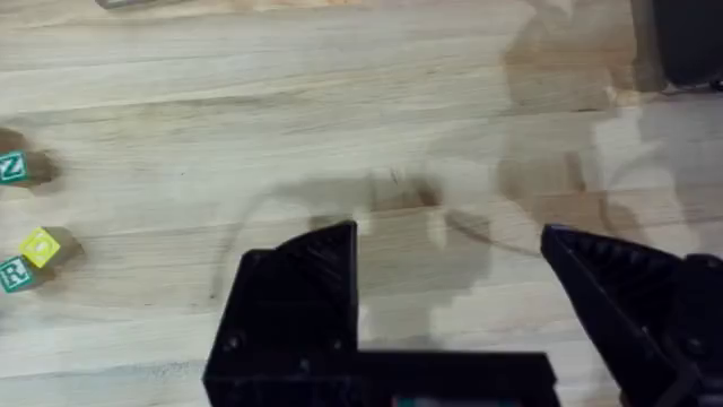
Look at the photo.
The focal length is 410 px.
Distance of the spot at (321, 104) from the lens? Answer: It's roughly 448 millimetres from the lens.
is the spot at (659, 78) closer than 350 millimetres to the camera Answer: No
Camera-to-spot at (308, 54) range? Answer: Its depth is about 450 millimetres.
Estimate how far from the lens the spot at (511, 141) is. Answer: About 452 millimetres.
